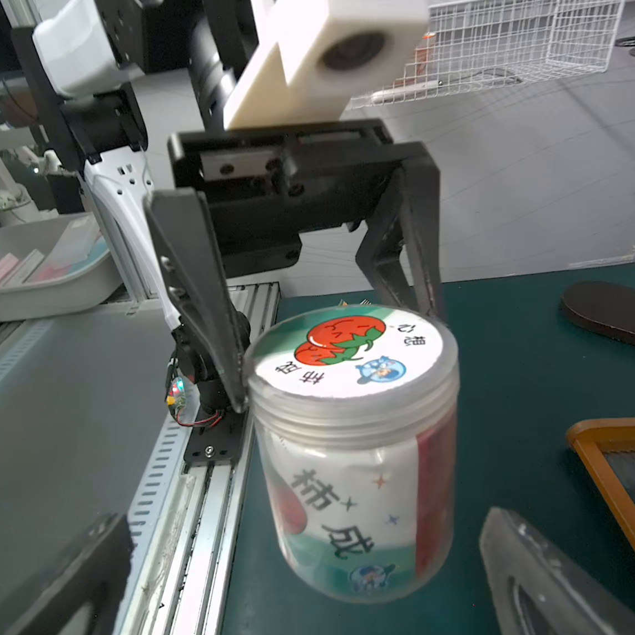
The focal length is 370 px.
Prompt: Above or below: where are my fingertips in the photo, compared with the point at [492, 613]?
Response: Above.

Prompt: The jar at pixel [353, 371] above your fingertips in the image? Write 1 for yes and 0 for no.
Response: 1.

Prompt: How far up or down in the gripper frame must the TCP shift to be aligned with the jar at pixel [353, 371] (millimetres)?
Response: 19 mm up.

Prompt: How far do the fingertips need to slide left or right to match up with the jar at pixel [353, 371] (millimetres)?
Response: 16 mm to the right.

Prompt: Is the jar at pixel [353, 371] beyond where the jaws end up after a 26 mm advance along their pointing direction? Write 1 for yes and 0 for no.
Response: 1

